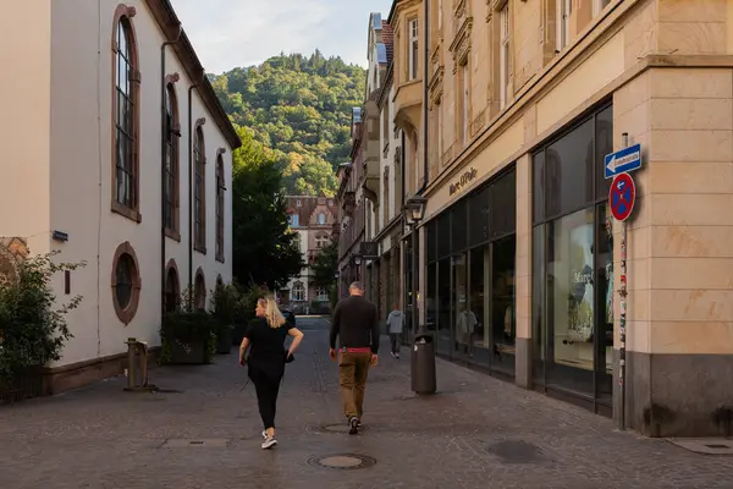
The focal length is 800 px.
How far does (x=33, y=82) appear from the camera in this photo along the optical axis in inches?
526

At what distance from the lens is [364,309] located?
384 inches

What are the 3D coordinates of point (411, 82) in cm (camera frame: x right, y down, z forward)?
(144, -523, 2577)

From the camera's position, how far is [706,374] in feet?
28.8

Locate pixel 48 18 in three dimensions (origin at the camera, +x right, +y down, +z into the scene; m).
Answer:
(-5.33, -3.77, 13.35)

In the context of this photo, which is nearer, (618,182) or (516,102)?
(618,182)

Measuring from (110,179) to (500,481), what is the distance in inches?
485

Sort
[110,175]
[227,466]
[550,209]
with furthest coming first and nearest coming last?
[110,175] → [550,209] → [227,466]

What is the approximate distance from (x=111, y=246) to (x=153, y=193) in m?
4.28

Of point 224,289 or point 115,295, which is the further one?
point 224,289

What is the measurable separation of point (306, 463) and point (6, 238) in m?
8.23

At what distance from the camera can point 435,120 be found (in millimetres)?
24453

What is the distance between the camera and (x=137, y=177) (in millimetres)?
19078

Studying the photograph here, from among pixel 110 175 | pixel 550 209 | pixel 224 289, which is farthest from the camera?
pixel 224 289

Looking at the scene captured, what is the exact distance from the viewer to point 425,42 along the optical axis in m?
24.7

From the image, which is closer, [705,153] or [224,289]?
[705,153]

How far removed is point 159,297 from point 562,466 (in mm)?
16175

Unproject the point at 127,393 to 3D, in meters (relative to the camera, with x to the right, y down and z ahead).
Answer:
(-4.04, 2.51, 13.50)

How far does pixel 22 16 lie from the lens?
13.4 m

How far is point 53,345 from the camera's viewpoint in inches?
500

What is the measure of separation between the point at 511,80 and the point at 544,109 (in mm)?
2566

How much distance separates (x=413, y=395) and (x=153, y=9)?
13.1 metres

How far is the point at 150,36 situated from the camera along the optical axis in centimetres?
2094
